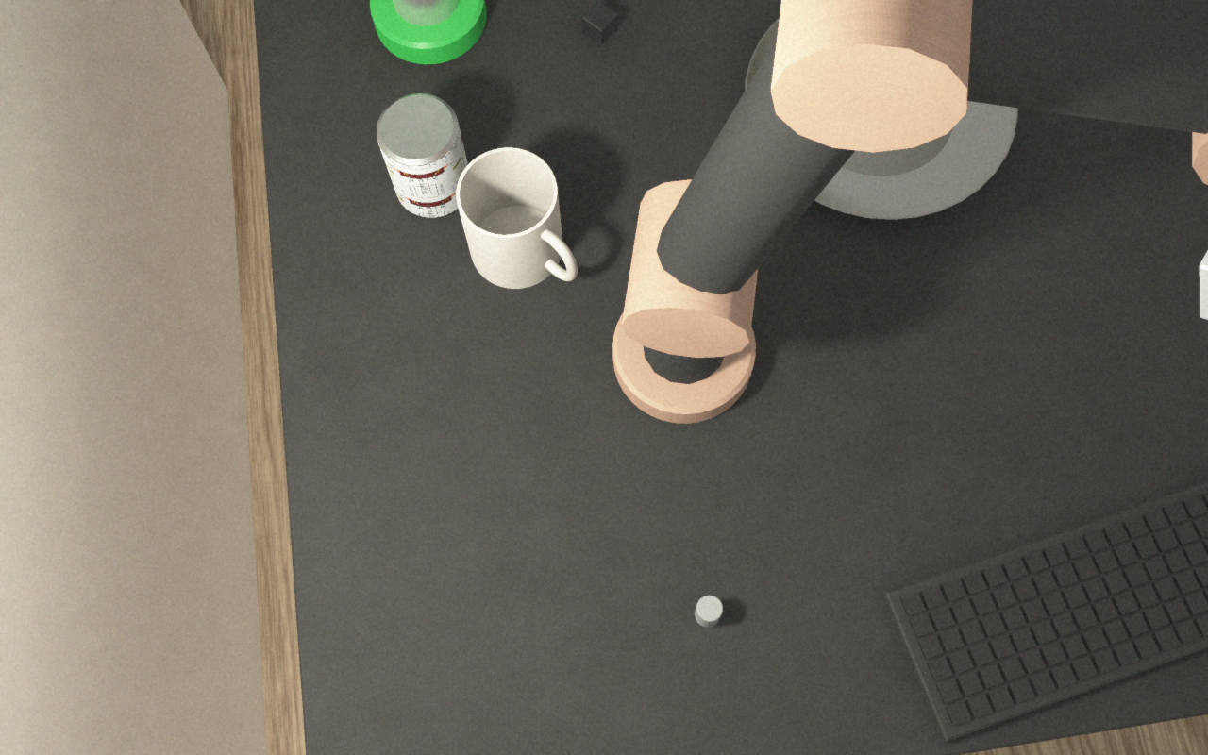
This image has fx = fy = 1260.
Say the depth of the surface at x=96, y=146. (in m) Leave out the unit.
1.528
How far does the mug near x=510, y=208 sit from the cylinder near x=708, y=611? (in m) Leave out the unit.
0.432
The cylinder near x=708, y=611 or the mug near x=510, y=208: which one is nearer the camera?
cylinder
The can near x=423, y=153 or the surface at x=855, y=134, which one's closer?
surface at x=855, y=134
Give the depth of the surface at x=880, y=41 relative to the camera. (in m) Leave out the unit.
0.596
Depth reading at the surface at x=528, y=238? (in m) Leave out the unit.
1.104
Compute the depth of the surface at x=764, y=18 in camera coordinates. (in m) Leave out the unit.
1.294
